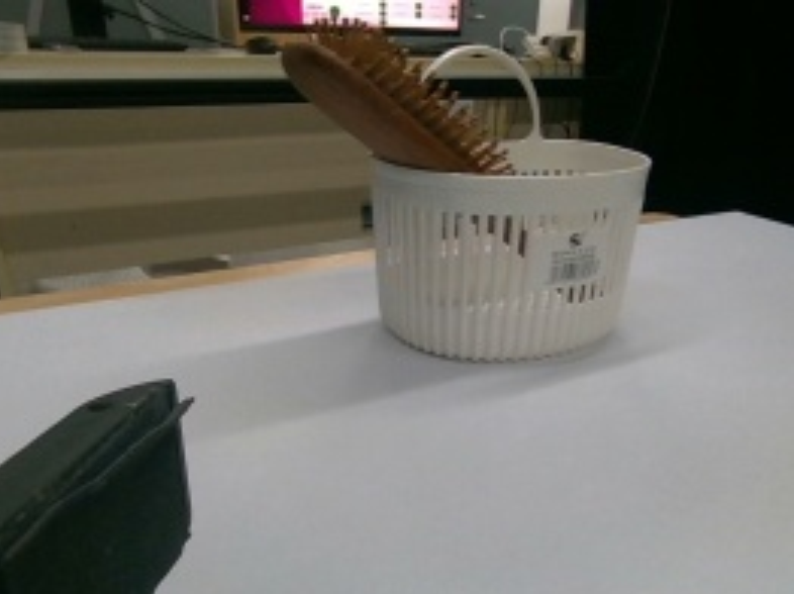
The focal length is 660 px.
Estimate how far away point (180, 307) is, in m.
0.42
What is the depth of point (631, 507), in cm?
24.9
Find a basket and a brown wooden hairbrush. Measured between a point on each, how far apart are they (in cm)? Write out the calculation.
Basket: pixel (501, 246), depth ≈ 32.5 cm
Brown wooden hairbrush: pixel (350, 71), depth ≈ 27.7 cm
Difference in the image plane ≈ 9.6 cm
Depth difference = 32.5 - 27.7 = 4.8 cm
Total distance = √(difference in the image plane² + depth difference²) = √(9.6² + 4.8²) = 10.7 cm
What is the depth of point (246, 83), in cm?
109.7
